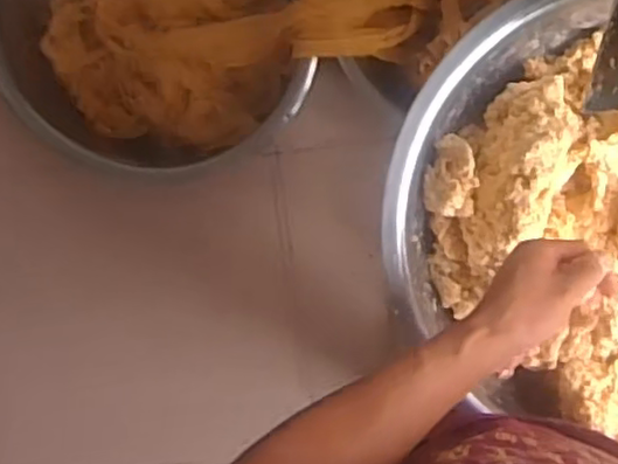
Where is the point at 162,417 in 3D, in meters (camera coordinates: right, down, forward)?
(-0.331, 0.443, 1.897)

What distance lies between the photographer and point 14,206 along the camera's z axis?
173.6cm

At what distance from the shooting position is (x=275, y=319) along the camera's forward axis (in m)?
1.65

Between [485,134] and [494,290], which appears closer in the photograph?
[494,290]

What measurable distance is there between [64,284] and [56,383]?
261 millimetres

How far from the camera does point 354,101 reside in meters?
1.42

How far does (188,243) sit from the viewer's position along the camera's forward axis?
5.432 ft

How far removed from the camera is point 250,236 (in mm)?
1602

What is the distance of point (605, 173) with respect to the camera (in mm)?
644

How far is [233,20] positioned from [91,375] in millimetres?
927

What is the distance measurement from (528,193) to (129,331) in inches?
53.64

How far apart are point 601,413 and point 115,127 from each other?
1.11 m

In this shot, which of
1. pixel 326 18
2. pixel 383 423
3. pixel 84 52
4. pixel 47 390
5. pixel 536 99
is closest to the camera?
pixel 383 423

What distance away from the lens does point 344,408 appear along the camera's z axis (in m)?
0.50

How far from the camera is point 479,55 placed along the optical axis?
63.6cm

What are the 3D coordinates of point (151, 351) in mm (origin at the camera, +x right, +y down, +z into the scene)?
(-346, 277, 1849)

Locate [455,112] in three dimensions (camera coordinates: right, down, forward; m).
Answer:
(0.132, -0.107, 0.681)

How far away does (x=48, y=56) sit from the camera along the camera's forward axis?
1.50m

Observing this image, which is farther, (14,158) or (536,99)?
(14,158)

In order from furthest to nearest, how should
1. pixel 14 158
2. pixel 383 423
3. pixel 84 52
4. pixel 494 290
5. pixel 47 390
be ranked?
pixel 47 390, pixel 14 158, pixel 84 52, pixel 494 290, pixel 383 423

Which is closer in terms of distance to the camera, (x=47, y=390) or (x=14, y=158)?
(x=14, y=158)

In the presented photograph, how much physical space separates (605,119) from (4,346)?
1590mm

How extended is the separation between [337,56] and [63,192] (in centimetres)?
65.1
